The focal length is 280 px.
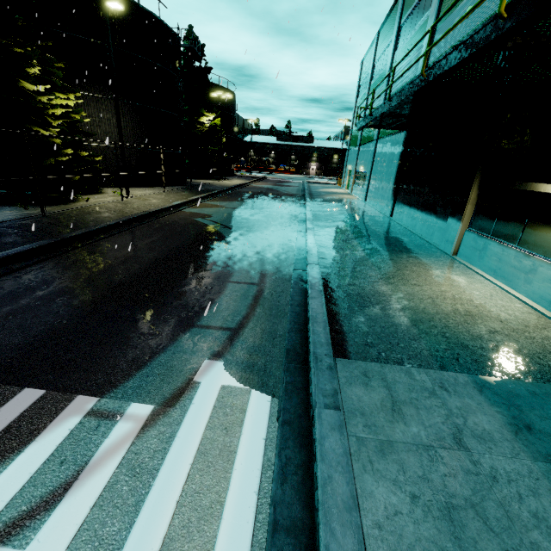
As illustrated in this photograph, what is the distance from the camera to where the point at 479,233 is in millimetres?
9062

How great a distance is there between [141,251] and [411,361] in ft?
25.7

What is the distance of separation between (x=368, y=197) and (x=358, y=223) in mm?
10512

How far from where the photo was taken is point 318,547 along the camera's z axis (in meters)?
2.11

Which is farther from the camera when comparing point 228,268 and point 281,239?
point 281,239

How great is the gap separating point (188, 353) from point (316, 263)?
4.65m

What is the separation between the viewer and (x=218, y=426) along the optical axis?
10.4 feet

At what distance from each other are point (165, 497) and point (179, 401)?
108cm

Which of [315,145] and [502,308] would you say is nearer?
[502,308]

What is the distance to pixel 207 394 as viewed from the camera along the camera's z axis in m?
3.59

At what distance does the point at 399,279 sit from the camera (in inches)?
309

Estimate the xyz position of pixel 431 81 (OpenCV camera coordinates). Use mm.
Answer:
(3740, -4647, 6594)

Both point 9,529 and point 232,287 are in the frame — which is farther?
point 232,287

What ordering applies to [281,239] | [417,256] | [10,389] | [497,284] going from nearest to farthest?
[10,389], [497,284], [417,256], [281,239]

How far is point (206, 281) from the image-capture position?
22.4ft

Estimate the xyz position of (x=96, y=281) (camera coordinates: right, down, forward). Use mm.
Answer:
(-4136, 150, 6379)

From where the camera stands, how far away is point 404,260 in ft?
30.6

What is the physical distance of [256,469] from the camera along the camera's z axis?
277 cm

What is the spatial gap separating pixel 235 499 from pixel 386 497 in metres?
1.33

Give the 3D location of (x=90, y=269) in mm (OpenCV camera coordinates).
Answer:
(-4713, -165, 7031)

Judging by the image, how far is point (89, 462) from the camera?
2.71 m

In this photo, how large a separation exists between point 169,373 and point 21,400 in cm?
165

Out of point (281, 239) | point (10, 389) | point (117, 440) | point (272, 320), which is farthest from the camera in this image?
point (281, 239)
